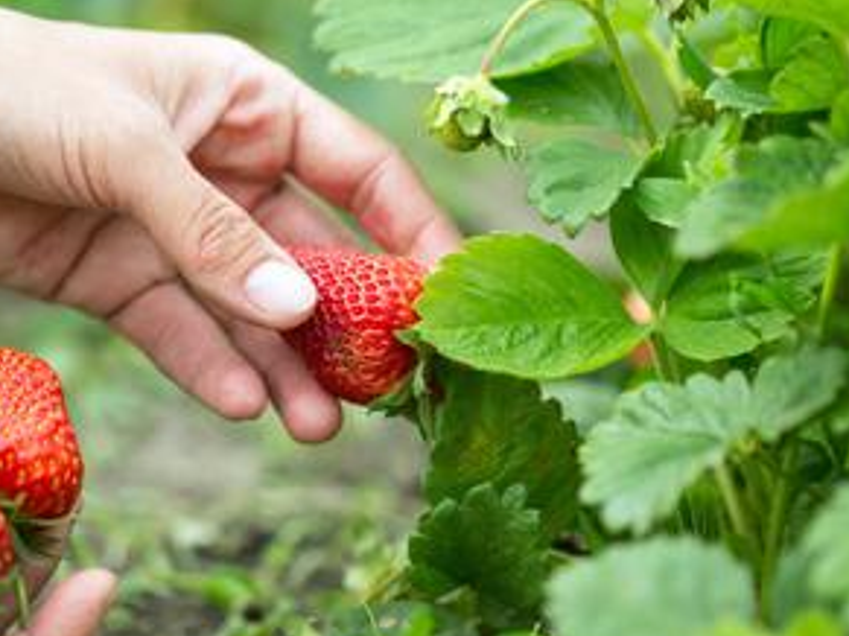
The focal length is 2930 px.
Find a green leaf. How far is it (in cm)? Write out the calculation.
Pixel: (695, 433)
Edges: (582, 491), (841, 357)
Span in the image = sqrt((841 - 582)**2 + (491 - 357)**2) = 292 px
Real span ~ 7.0 cm
Depth = focal length * real span / span in the image = 2930 * 7.0 / 292 = 70.2 cm
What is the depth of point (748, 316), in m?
0.780
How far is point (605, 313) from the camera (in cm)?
80.3
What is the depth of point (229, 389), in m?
0.914
